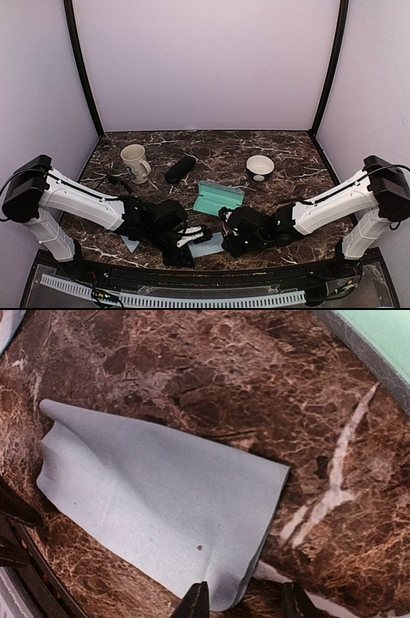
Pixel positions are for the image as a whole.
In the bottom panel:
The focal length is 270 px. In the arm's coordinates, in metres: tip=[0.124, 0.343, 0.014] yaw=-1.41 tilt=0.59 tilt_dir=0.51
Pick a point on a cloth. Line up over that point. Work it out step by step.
Cloth: pixel (157, 504)
Spot straight below the gripper: (249, 589)
Offset right in the picture ≈ -0.039 m
Offset up in the picture ≈ 0.034 m
Picture right, in the arm's axes = (cos(yaw), sin(yaw)) = (cos(-1.41), sin(-1.41)) = (0.160, -0.987)
Picture up, in the arm's axes = (-sin(yaw), cos(yaw)) = (0.987, 0.160)
Move = offset right × picture right + offset up × picture up = -0.039 × (0.160, -0.987) + 0.034 × (0.987, 0.160) = (0.027, 0.044) m
Goal = tip + move = (0.124, 0.343) + (0.027, 0.044) = (0.151, 0.387) m
Length of the move = √(0.027² + 0.044²) = 0.052 m
Lined up already (within 0.02 m)? 0.052 ≥ 0.02, so no
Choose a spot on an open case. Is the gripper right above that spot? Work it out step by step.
Open case: pixel (409, 339)
Spot straight below the gripper: (249, 589)
Offset right in the picture ≈ 0.070 m
Offset up in the picture ≈ 0.099 m
Picture right, in the arm's axes = (cos(yaw), sin(yaw)) = (cos(-1.41), sin(-1.41)) = (0.160, -0.987)
Picture up, in the arm's axes = (-sin(yaw), cos(yaw)) = (0.987, 0.160)
Move = offset right × picture right + offset up × picture up = 0.070 × (0.160, -0.987) + 0.099 × (0.987, 0.160) = (0.109, -0.053) m
Goal = tip + move = (0.124, 0.343) + (0.109, -0.053) = (0.233, 0.290) m
Length of the move = √(0.109² + (-0.053)²) = 0.121 m
Lined up (within 0.02 m)? 0.121 ≥ 0.02, so no
